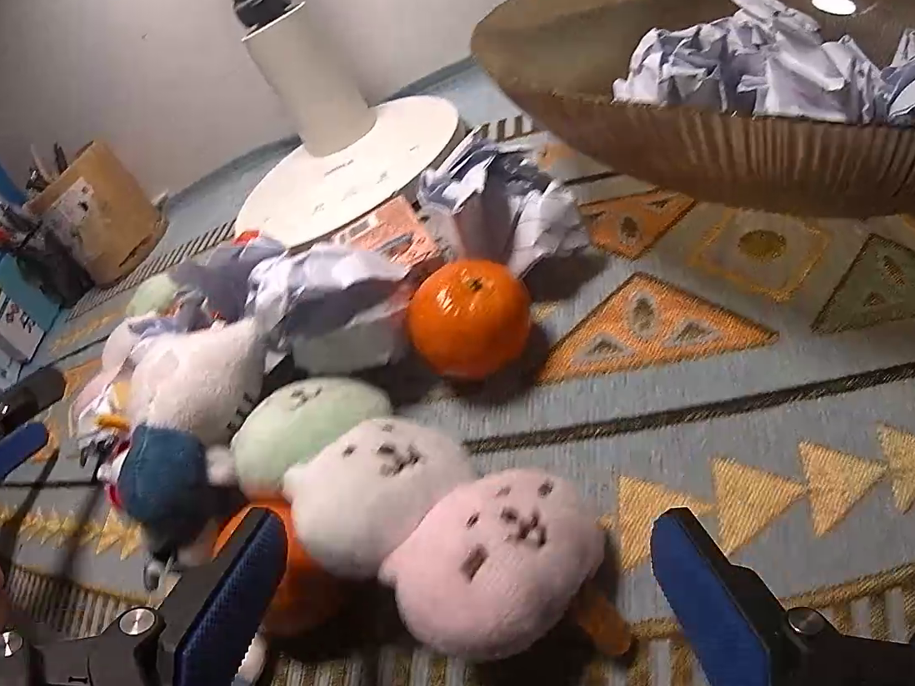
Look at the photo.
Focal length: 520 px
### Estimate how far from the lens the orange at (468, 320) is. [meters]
0.155

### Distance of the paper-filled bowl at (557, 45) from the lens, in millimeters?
236

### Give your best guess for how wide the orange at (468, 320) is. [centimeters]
3.9

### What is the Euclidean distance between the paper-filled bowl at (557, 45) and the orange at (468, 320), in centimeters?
18.9

